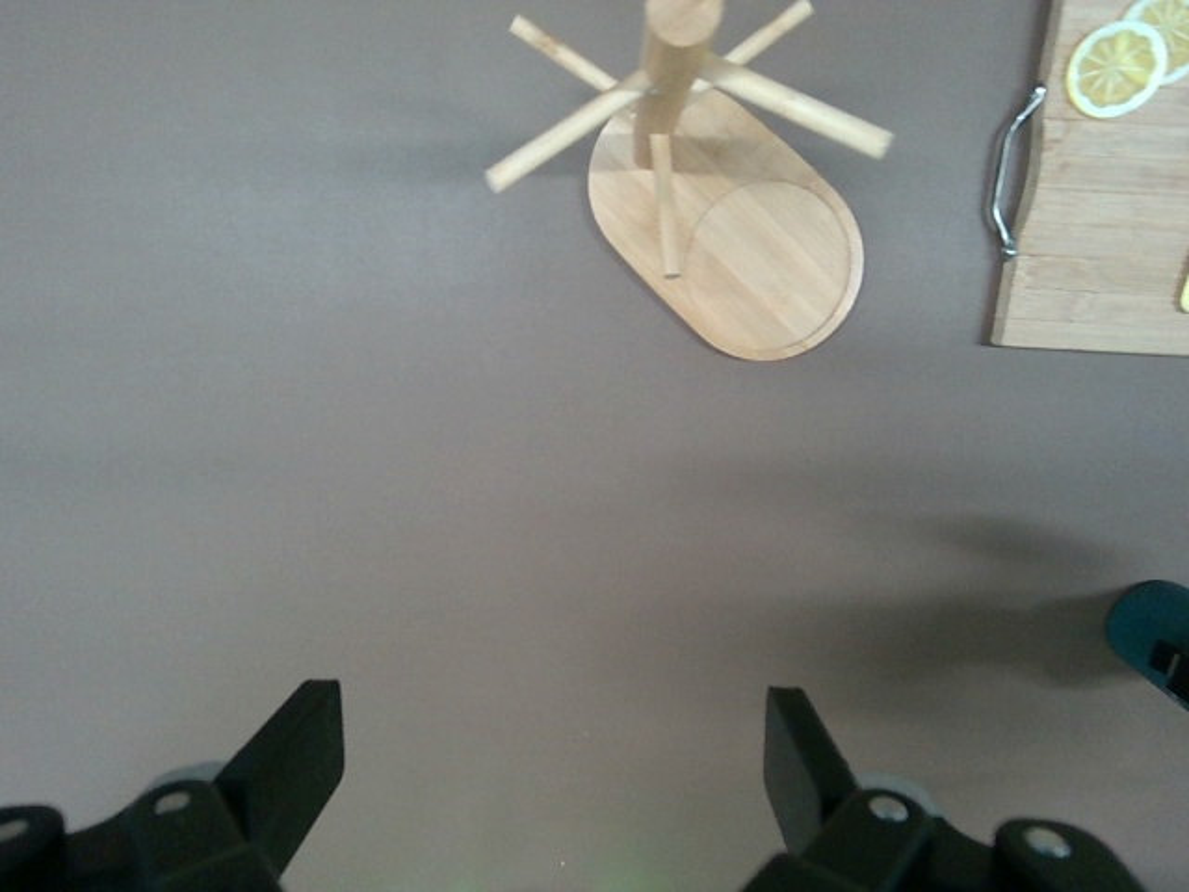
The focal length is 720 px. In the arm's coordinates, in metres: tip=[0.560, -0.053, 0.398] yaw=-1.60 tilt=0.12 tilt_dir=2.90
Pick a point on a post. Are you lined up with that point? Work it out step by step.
Post: at (682, 47)
Where the gripper would land: (599, 428)
Offset right in the picture ~ 0.038 m
Offset up in the picture ~ 0.177 m
Picture right, in the arm's axes = (cos(yaw), sin(yaw)) = (cos(-1.60), sin(-1.60)) = (-0.029, -1.000)
Picture up, in the arm's axes = (-sin(yaw), cos(yaw)) = (1.000, -0.029)
Move = offset right * picture right + offset up * picture up = 0.038 * (-0.029, -1.000) + 0.177 * (1.000, -0.029) = (0.176, -0.043) m
Goal = tip + move = (0.560, -0.053) + (0.176, -0.043) = (0.736, -0.096) m
Length of the move = sqrt(0.176**2 + (-0.043)**2) = 0.181 m
Lined up (within 0.02 m)? 0.181 >= 0.02, so no
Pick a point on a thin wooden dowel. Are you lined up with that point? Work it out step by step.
Thin wooden dowel: at (732, 78)
Where the gripper would land: (599, 428)
Offset right in the picture ~ 0.059 m
Offset up in the picture ~ 0.176 m
Picture right, in the arm's axes = (cos(yaw), sin(yaw)) = (cos(-1.60), sin(-1.60)) = (-0.029, -1.000)
Picture up, in the arm's axes = (-sin(yaw), cos(yaw)) = (1.000, -0.029)
Move = offset right * picture right + offset up * picture up = 0.059 * (-0.029, -1.000) + 0.176 * (1.000, -0.029) = (0.174, -0.064) m
Goal = tip + move = (0.560, -0.053) + (0.174, -0.064) = (0.734, -0.117) m
Length of the move = sqrt(0.174**2 + (-0.064)**2) = 0.185 m
Lined up (within 0.02 m)? 0.185 >= 0.02, so no
